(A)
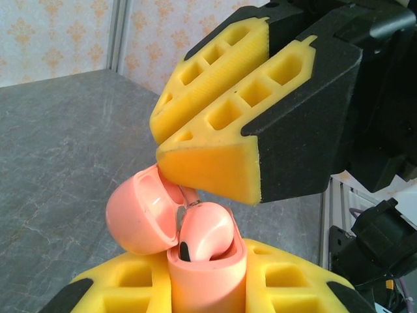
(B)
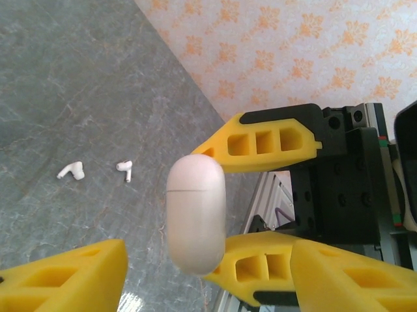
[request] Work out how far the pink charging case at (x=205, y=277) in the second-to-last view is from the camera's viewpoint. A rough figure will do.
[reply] 6cm.
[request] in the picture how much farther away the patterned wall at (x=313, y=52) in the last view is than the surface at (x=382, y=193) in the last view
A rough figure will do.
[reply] 47cm.
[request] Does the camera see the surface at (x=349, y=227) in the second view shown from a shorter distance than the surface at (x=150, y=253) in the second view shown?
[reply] Yes.
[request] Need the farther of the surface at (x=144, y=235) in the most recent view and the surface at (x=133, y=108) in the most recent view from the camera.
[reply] The surface at (x=133, y=108) in the most recent view.
